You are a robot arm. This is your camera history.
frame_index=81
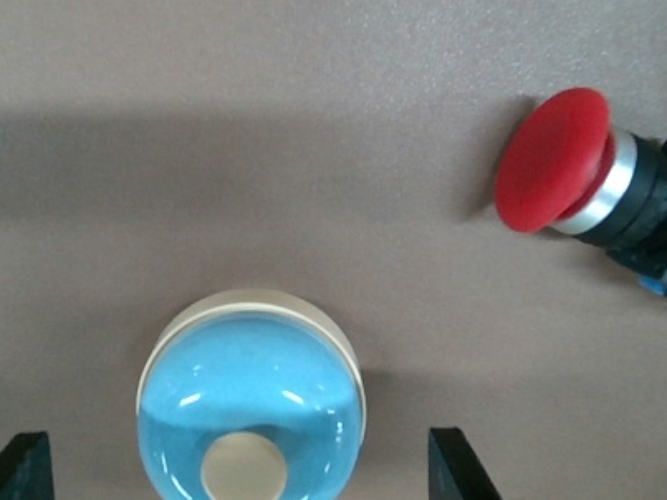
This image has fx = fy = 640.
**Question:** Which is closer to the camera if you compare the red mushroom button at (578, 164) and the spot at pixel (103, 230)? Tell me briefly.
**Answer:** The red mushroom button at (578, 164) sits closer.

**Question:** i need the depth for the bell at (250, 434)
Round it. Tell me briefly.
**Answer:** Approximately 15 cm.

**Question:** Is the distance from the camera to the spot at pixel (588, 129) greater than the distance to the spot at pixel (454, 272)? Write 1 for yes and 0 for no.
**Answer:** 0

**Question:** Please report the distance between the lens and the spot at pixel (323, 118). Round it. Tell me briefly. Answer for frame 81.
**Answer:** 17 cm, roughly.

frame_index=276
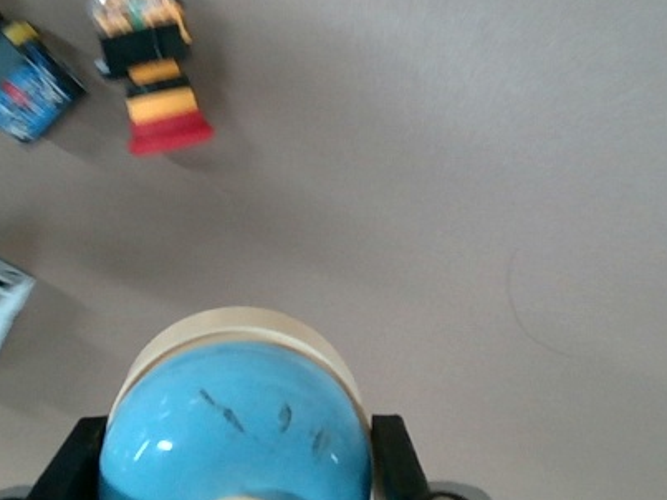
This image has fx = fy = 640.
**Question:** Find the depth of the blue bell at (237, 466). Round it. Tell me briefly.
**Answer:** 12 cm from the camera.

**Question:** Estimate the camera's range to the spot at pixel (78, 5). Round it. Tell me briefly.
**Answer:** Maybe 27 cm.

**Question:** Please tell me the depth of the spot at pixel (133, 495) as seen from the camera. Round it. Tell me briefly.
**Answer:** Its depth is about 12 cm.

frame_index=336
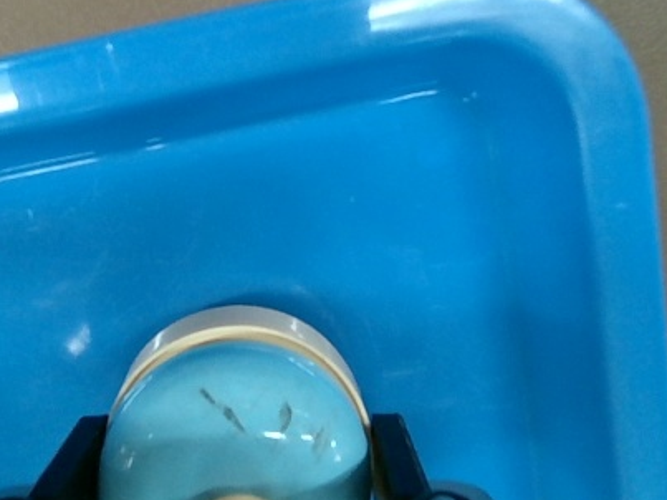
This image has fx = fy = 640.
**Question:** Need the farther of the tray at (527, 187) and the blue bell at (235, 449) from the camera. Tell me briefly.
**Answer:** I'd go with the tray.

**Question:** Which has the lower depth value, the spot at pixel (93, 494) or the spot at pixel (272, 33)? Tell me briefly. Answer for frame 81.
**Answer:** Pretty sure it's the spot at pixel (272, 33).

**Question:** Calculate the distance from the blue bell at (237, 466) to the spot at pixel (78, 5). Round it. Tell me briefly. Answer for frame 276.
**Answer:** They're about 24 cm apart.

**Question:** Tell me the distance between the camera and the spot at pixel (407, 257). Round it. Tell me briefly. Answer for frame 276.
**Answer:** Looks like 32 cm.

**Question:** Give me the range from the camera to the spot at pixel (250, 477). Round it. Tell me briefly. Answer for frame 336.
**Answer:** 12 cm or so.

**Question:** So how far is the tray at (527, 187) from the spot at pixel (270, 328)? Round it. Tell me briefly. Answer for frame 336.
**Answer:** It's about 7 cm.

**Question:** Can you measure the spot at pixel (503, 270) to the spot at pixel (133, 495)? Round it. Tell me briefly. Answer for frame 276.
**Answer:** Around 23 cm.

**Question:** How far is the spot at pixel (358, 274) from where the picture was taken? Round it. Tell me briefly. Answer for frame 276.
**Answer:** The camera is 32 cm from the spot at pixel (358, 274).

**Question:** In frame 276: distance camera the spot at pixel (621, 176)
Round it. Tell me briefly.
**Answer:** Maybe 30 cm.

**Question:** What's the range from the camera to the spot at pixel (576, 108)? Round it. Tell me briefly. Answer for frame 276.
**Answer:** It's about 29 cm away.

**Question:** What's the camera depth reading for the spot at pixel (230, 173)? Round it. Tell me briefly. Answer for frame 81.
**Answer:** I'd say 17 cm.

